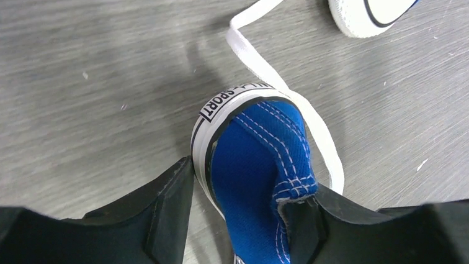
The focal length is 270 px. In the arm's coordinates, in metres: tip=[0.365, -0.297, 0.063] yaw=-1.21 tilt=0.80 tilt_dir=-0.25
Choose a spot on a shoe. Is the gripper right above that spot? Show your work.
Shoe: at (250, 148)
Spot straight below the gripper: (202, 143)
Gap right in the image: about -0.008 m (measured in the arm's xy plane; from this camera angle, the point appears right of the landing spot)
Gap up in the image: about 0.018 m
Image right, in the arm's axes = (cos(yaw), sin(yaw)) = (cos(-1.21), sin(-1.21)) = (0.353, -0.936)
Image up, in the arm's axes = (-sin(yaw), cos(yaw)) = (0.936, 0.353)
Move = gap right * image right + gap up * image up = -0.008 * (0.353, -0.936) + 0.018 * (0.936, 0.353) = (0.014, 0.014) m
Goal = tip + move = (0.365, -0.297) + (0.014, 0.014) = (0.379, -0.283) m
Length of the move = sqrt(0.014^2 + 0.014^2) = 0.01980 m
Lined up (within 0.02 m)? 0.01980 < 0.02, so yes
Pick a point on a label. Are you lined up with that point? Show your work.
Label: at (221, 99)
Spot straight below the gripper: (202, 143)
Gap right in the image: about -0.008 m (measured in the arm's xy plane; from this camera angle, the point appears right of the landing spot)
Gap up in the image: about 0.036 m
Image right, in the arm's axes = (cos(yaw), sin(yaw)) = (cos(-1.21), sin(-1.21)) = (0.353, -0.936)
Image up, in the arm's axes = (-sin(yaw), cos(yaw)) = (0.936, 0.353)
Move = gap right * image right + gap up * image up = -0.008 * (0.353, -0.936) + 0.036 * (0.936, 0.353) = (0.031, 0.020) m
Goal = tip + move = (0.365, -0.297) + (0.031, 0.020) = (0.396, -0.277) m
Length of the move = sqrt(0.031^2 + 0.020^2) = 0.037 m
Lined up (within 0.02 m)? 0.037 >= 0.02, so no
